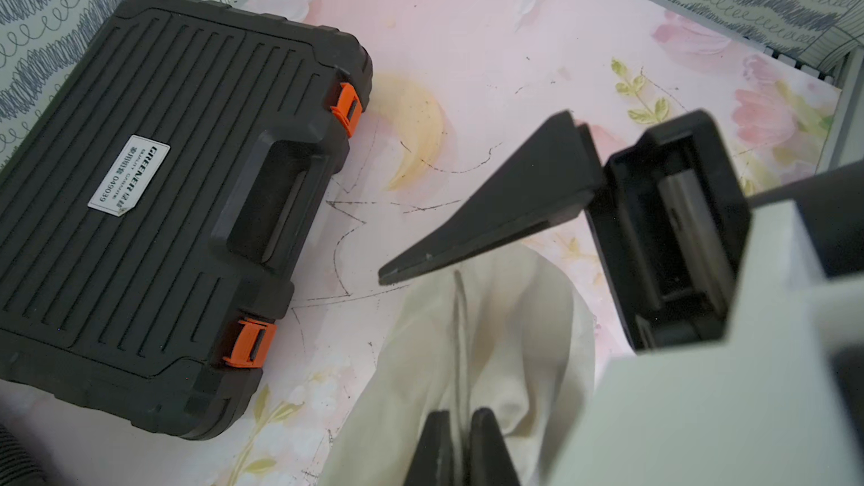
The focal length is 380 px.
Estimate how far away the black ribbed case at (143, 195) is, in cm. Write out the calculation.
Actual span: about 36.2 cm
Edge pixels: (64, 401), (219, 3)
Span in the image = sqrt((219 - 64)^2 + (401 - 3)^2) = 427 px
Depth = focal length * actual span / span in the image = 380 * 36.2 / 427 = 32.2 cm
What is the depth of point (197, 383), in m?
0.280
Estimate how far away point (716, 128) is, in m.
0.088
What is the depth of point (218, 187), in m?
0.331
